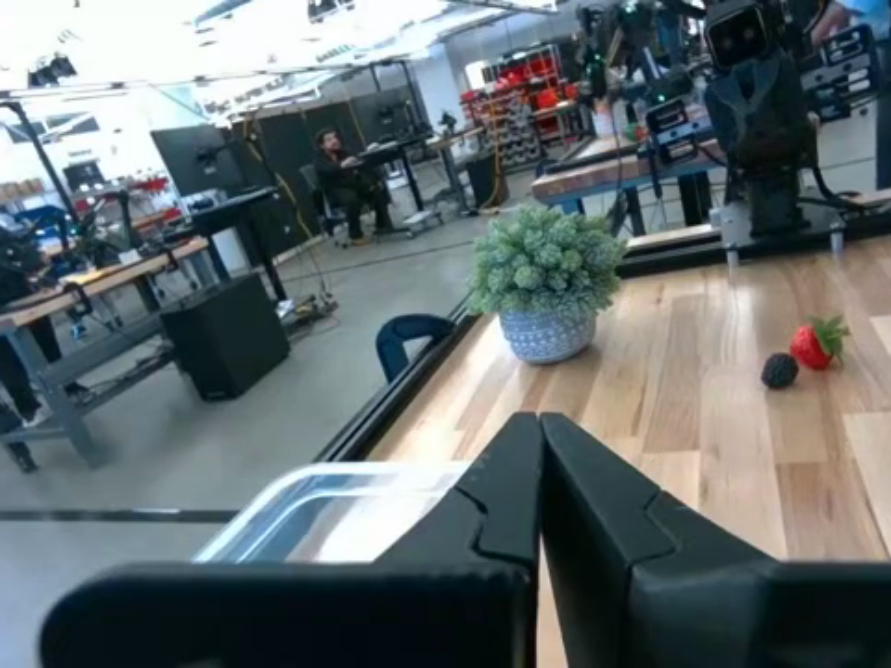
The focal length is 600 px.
remaining fingertip advance to the dark berry at (778, 373):
11.7in.
the dark berry at (778, 373) L-R distance from jaws:
Right by 7.6in.
jaw tips to the strawberry forward along the gripper's pointing direction:
12.1in.
the strawberry side-to-side offset relative to the gripper:
Right by 8.7in.
